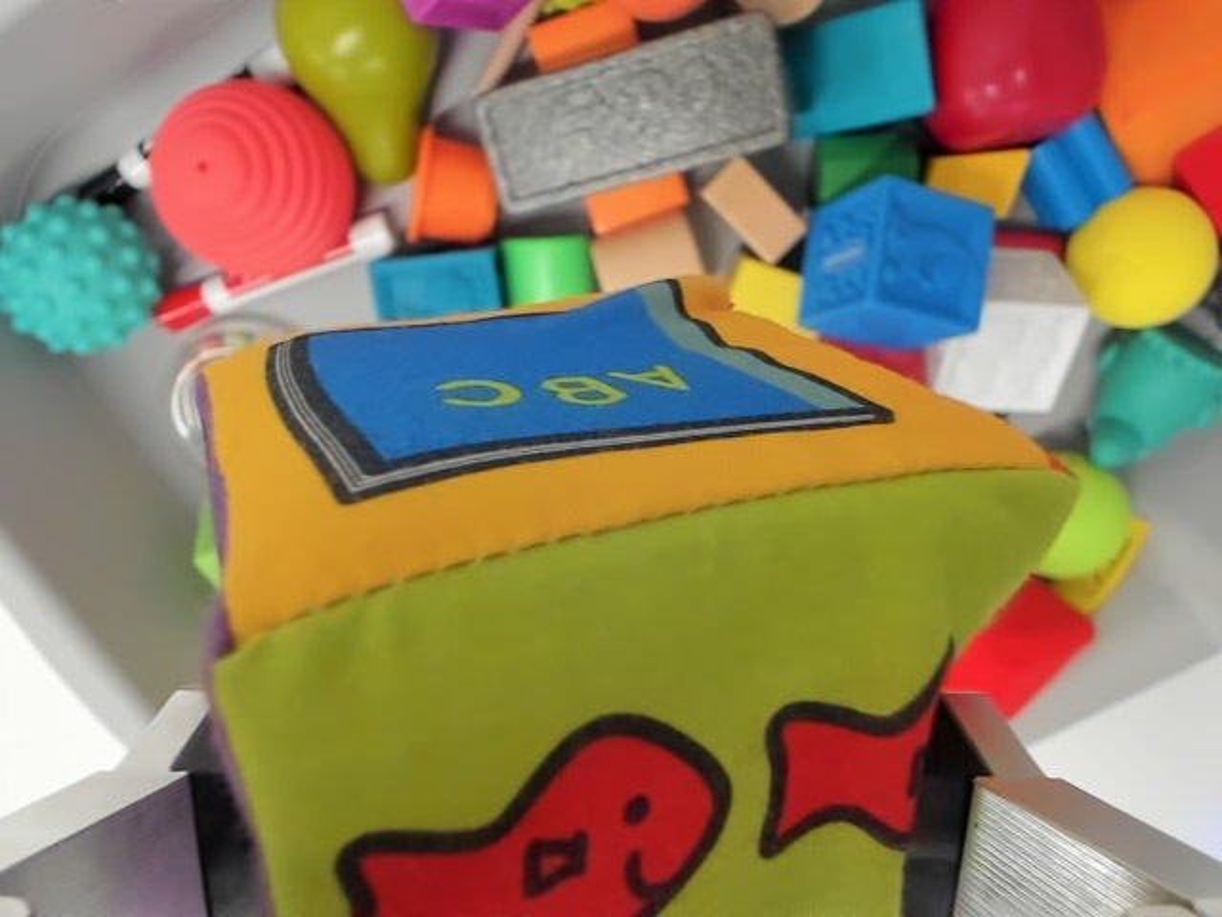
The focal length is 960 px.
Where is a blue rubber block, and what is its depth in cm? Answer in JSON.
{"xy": [898, 249], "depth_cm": 38.8}
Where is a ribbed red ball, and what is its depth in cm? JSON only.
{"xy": [252, 170], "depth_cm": 39.0}
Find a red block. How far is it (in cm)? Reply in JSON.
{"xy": [1037, 631], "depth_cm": 45.2}
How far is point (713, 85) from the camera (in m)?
0.39
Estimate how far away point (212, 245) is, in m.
0.41
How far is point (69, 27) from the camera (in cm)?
38.0
